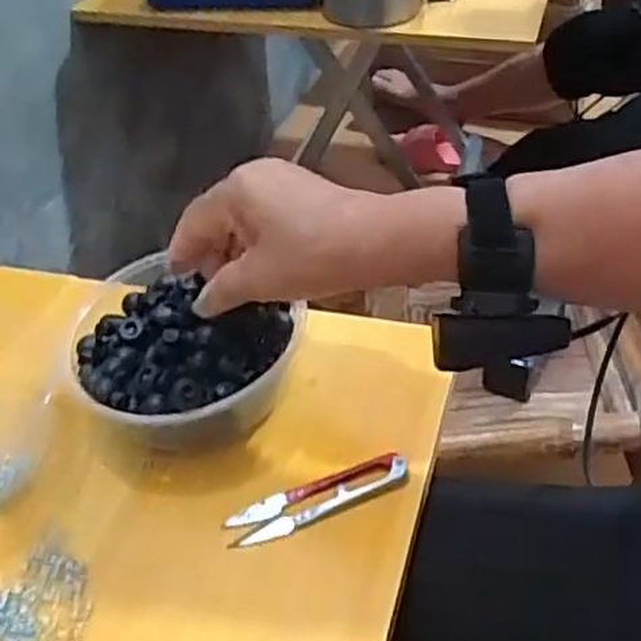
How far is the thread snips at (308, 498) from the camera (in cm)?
44.7
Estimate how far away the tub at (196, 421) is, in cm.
49.1
